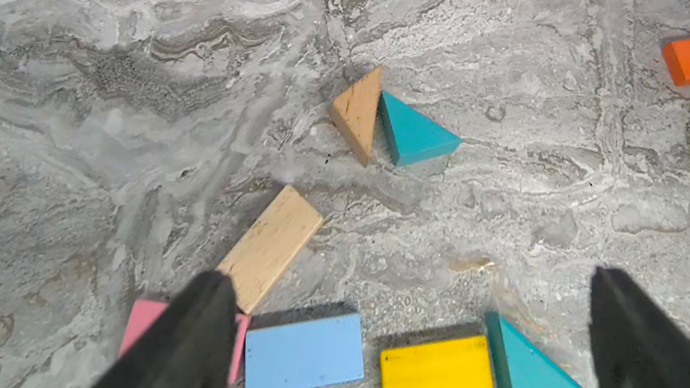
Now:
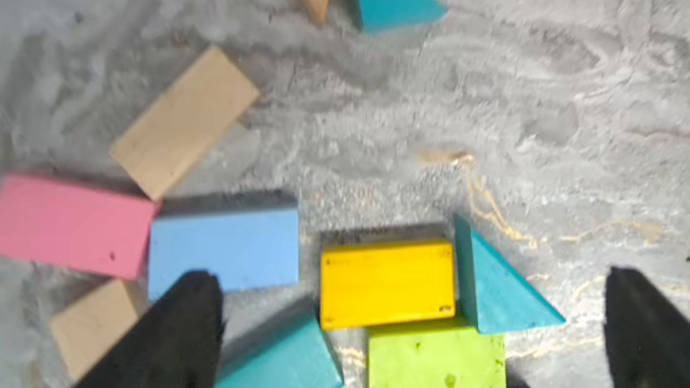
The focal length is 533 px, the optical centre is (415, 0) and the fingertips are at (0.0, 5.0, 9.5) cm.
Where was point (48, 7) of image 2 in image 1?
[162, 167]
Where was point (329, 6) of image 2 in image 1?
[371, 148]
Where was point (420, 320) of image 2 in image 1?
out of view
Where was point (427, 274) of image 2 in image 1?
[468, 364]
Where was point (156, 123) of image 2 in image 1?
[245, 251]
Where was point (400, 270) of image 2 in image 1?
[445, 361]
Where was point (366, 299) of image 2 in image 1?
out of view
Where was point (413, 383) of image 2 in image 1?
out of view
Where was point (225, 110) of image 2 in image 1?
[297, 237]
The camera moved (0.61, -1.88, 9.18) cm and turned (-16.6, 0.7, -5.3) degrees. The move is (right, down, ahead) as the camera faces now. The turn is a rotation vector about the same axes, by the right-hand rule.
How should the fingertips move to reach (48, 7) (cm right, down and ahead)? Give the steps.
In image 1: (162, 167)
Lens distortion: small
Corrected for the turn = (162, 167) rotated by (16.6, -0.7, 5.3) degrees = (157, -15)
Shift in x = 157 − 48 = 109 px
Pixels from centre = 157 − 415 = -258 px
Depth = (focal length × move right − pixels from centre × move ahead) ÷ shift = (533 × 0.61 − (-258) × 9.18) ÷ 109 = (325.13 − (-2368.44)) ÷ 109 = 2693.57 ÷ 109 = 24.7 cm
Right of the camera = (x − centre x) × depth ÷ focal length = (48 − 415) × 24.7 ÷ 533 = -17.0 cm
Down from the camera = (y − centre y) × depth ÷ focal length = (7 − 0) × 24.7 ÷ 533 = 0.3 cm
Offset = (right, down, depth) − fingertips = (-17.0, 0.3, 24.7) − (0.0, 5.0, 9.5) = (-17.0, -4.7, 15.2) cm
Between the fingers? no
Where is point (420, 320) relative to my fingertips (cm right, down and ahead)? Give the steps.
In image 1: out of view, so can't triangulate
Estimated depth ≈ 24.1 cm
Right of the camera ≈ 0.2 cm
Down from the camera ≈ 13.6 cm
Offset = (right, down, depth) − fingertips = (0.2, 13.6, 24.1) − (0.0, 5.0, 9.5) = (0.2, 8.6, 14.6) cm
Between the fingers? no
